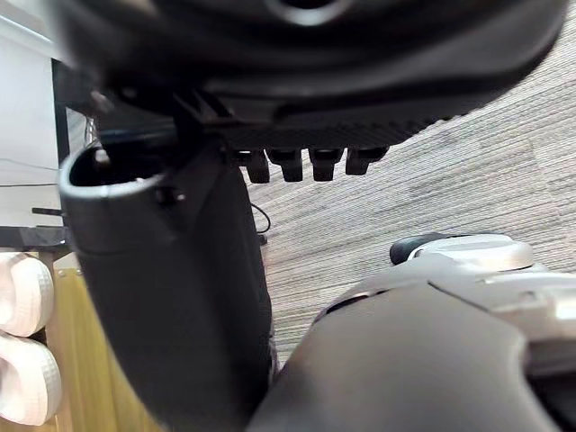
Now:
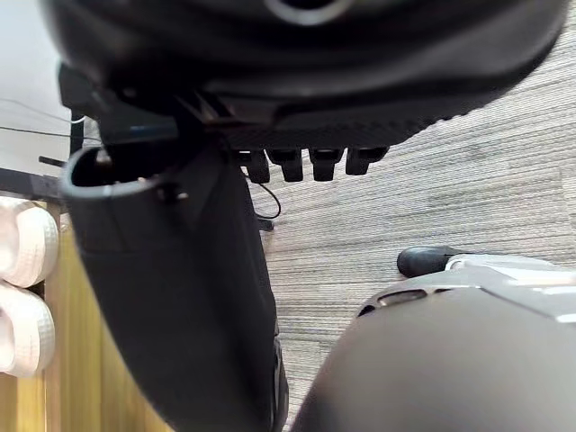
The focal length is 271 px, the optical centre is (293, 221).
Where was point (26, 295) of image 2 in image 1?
[28, 344]
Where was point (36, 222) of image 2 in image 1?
[30, 272]
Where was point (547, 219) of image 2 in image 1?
[526, 190]
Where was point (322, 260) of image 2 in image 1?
[319, 265]
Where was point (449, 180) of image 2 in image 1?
[426, 168]
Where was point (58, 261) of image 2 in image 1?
[55, 306]
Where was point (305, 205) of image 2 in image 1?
[294, 214]
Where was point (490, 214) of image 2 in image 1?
[470, 195]
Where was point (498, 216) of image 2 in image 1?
[478, 195]
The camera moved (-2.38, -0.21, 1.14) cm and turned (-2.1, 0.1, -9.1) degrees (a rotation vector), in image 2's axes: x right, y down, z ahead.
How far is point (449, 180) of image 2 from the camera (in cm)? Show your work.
In image 1: (426, 168)
Lens distortion: small
With the camera's turn undone = (426, 168) rotated by (2.1, -0.1, 9.1) degrees = (434, 180)
Disparity in x = 434 − 449 = -15 px
Pixels from centre = 434 − 293 = 141 px
Depth = (focal length × move right − pixels from centre × move ahead) ÷ disparity = (271 × (-2.38) − 141 × 1.14) ÷ (-15) = (-644.98 − 160.74) ÷ (-15) = -805.72 ÷ (-15) = 53.7 cm
